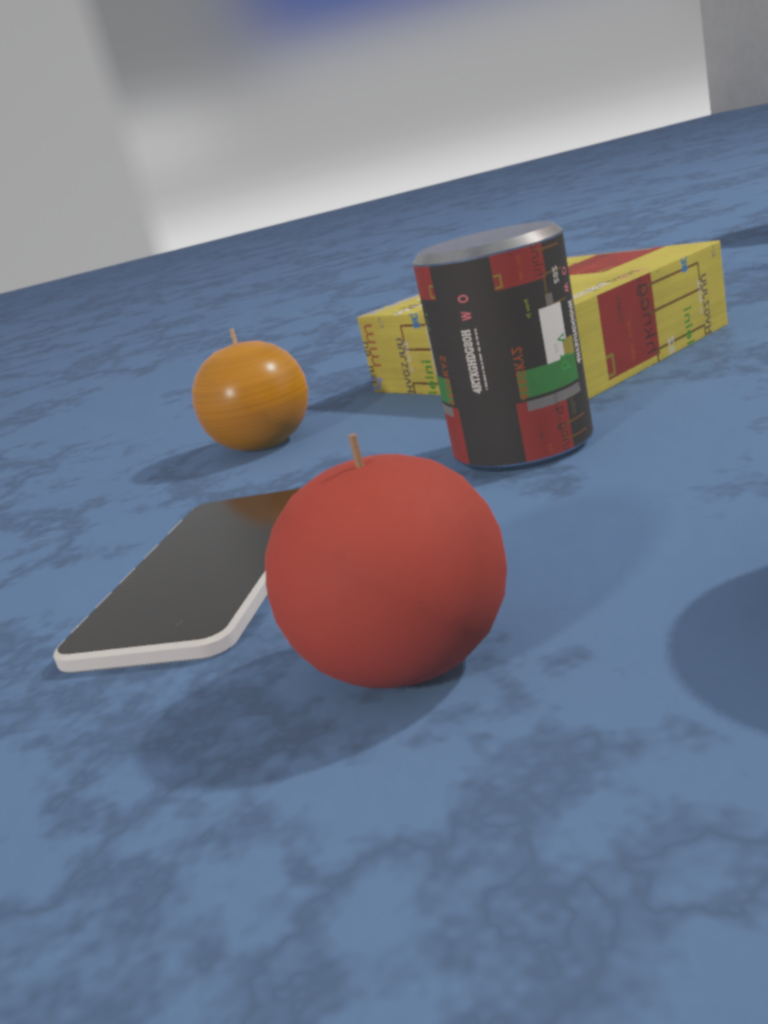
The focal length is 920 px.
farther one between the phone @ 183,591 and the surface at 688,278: surface at 688,278
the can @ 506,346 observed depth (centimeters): 42.9
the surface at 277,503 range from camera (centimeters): 46.7
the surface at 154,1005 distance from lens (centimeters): 19.7
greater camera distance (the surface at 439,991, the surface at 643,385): surface at 643,385
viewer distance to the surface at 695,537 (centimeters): 34.3
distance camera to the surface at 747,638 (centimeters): 27.4
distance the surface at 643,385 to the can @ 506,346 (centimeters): 14.8
